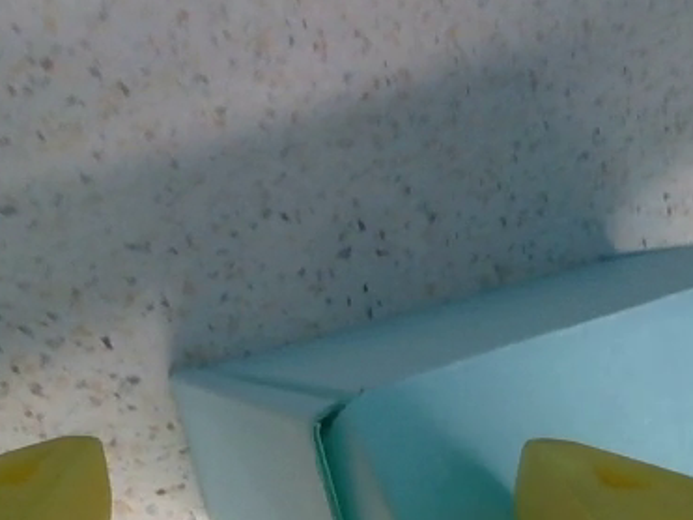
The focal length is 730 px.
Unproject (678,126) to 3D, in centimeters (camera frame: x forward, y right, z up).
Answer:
(27.4, 12.3, 5.0)

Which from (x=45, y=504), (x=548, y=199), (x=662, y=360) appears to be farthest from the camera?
(x=548, y=199)

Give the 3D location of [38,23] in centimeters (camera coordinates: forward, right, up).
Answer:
(18.6, -8.3, 6.3)

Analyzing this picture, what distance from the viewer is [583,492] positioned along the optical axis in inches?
3.05

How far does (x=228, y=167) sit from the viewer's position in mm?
203

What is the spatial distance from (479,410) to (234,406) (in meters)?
0.051

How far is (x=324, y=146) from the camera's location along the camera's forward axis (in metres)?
0.216

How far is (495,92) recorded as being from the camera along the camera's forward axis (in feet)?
0.797

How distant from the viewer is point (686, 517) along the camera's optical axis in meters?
0.073

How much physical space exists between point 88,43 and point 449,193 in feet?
0.382

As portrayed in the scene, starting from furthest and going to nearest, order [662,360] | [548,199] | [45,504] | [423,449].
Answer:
1. [548,199]
2. [662,360]
3. [423,449]
4. [45,504]

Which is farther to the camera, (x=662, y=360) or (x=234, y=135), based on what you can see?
(x=234, y=135)

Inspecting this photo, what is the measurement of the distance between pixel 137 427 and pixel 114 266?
0.137 feet

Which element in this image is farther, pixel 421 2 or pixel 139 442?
pixel 421 2

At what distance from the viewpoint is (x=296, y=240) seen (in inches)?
8.23

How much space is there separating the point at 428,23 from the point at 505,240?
75 millimetres

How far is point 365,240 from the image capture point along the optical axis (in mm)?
218

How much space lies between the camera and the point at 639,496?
77 millimetres

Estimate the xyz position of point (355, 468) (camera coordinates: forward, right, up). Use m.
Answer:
(0.101, 0.001, -0.028)

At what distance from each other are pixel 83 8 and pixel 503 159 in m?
0.138

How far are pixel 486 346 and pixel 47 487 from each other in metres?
0.068

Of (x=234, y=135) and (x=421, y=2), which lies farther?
(x=421, y=2)

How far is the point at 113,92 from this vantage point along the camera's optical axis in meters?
0.192
